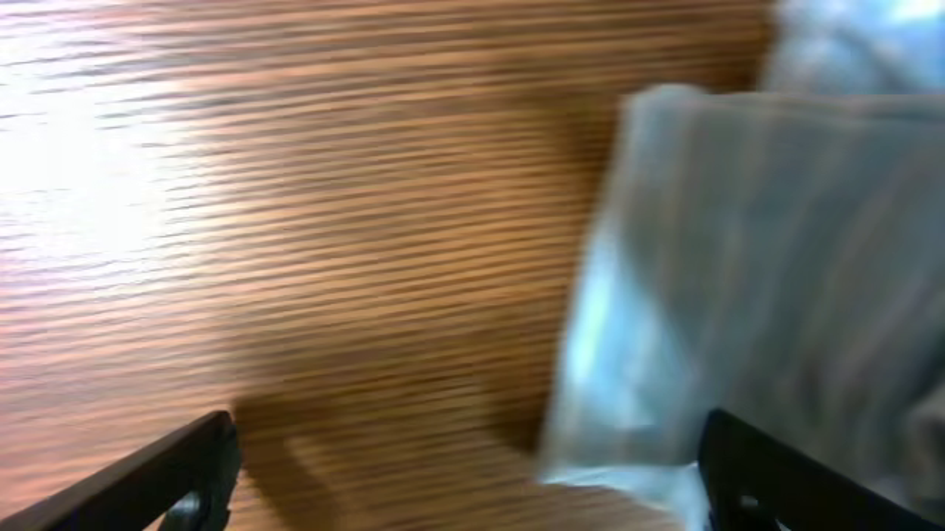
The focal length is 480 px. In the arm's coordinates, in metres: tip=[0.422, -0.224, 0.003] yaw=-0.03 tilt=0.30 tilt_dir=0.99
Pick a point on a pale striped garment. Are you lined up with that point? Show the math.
Pale striped garment: at (759, 307)
Going straight down, the gripper lands at: (461, 407)
Gap right in the image ≈ 0.064 m
Gap up in the image ≈ 0.023 m
Image right, in the arm's axes = (cos(yaw), sin(yaw)) = (cos(-0.03), sin(-0.03)) = (1.000, -0.030)
Image up, in the arm's axes = (-sin(yaw), cos(yaw)) = (0.030, 1.000)
Move = gap right * image right + gap up * image up = 0.064 * (1.000, -0.030) + 0.023 * (0.030, 1.000) = (0.065, 0.021) m
Target = tip + move = (0.422, -0.224) + (0.065, 0.021) = (0.487, -0.203) m
Distance to move = sqrt(0.065^2 + 0.021^2) = 0.068 m
Lined up (within 0.02 m)? 0.068 >= 0.02, so no
